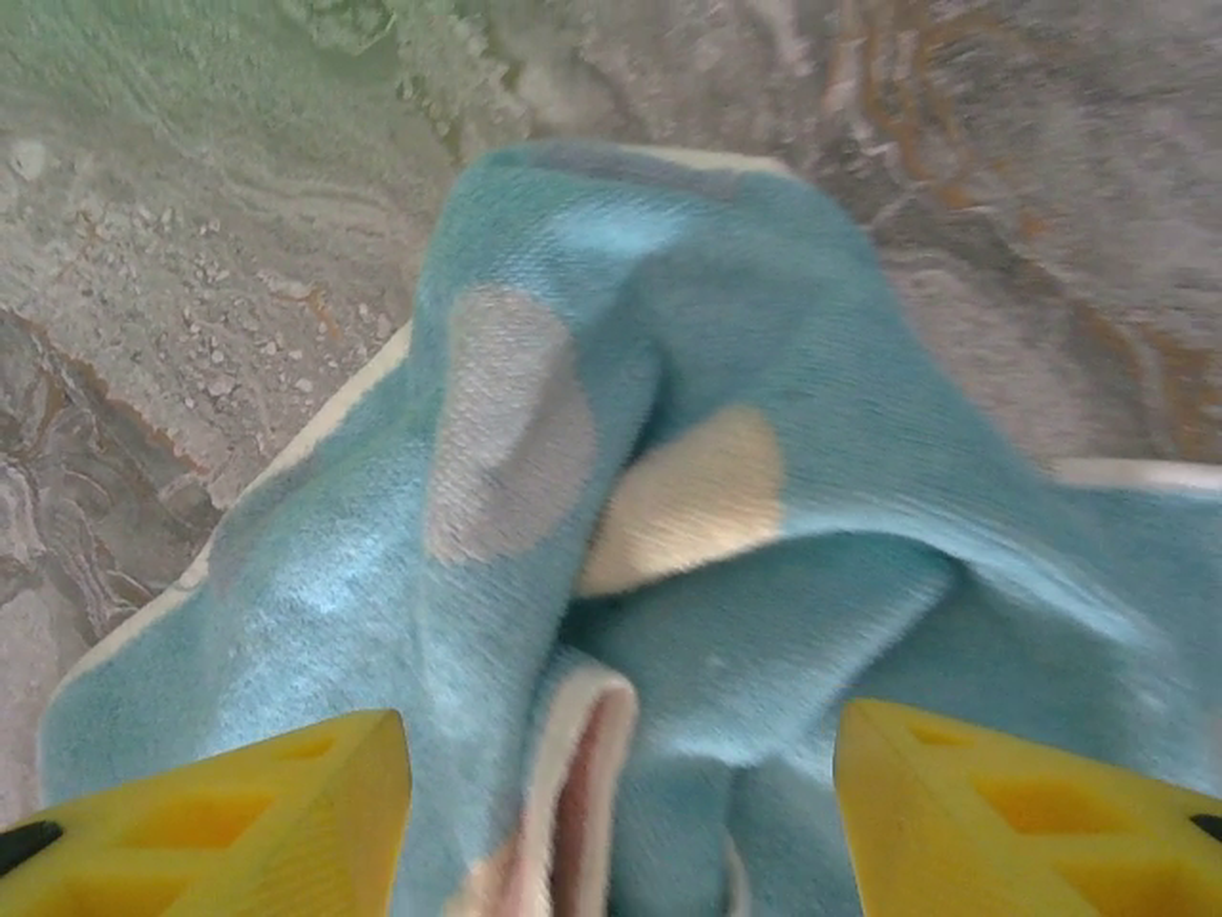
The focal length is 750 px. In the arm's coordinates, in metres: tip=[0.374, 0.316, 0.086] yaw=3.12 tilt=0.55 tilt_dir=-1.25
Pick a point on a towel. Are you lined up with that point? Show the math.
Towel: at (659, 497)
Going straight down, the gripper lands at: (662, 678)
Gap right in the image: about 0.000 m
Gap up in the image: about 0.032 m
Image right, in the arm's axes = (cos(yaw), sin(yaw)) = (cos(3.12), sin(3.12)) = (-1.000, 0.022)
Image up, in the arm's axes = (-sin(yaw), cos(yaw)) = (-0.022, -1.000)
Move = gap right * image right + gap up * image up = 0.000 * (-1.000, 0.022) + 0.032 * (-0.022, -1.000) = (-0.001, -0.032) m
Goal = tip + move = (0.374, 0.316) + (-0.001, -0.032) = (0.373, 0.284) m
Length of the move = sqrt((-0.001)^2 + (-0.032)^2) = 0.032 m
Lined up (within 0.02 m)? 0.032 >= 0.02, so no
